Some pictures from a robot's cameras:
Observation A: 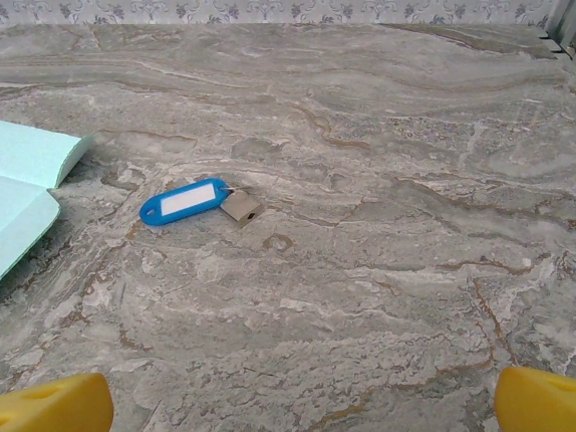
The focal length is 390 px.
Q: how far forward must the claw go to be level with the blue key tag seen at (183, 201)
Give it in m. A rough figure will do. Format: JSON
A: {"value_m": 0.13}
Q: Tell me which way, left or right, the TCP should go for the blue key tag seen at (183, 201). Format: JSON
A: {"value": "left"}
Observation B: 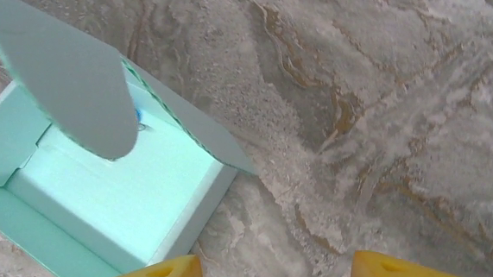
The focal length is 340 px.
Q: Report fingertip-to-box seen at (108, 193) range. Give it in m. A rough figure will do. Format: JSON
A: {"value_m": 0.18}
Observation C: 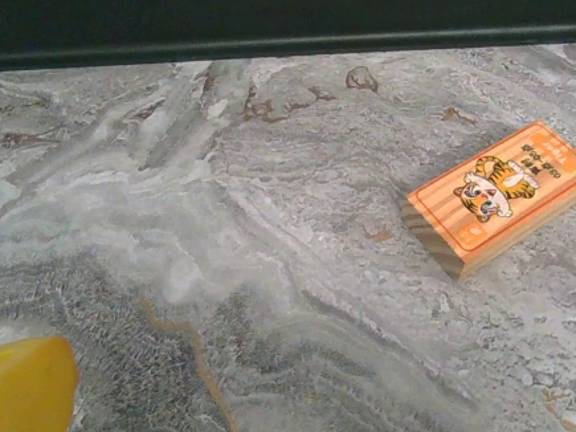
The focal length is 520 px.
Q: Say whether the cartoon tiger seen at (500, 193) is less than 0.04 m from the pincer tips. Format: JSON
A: {"value": false}
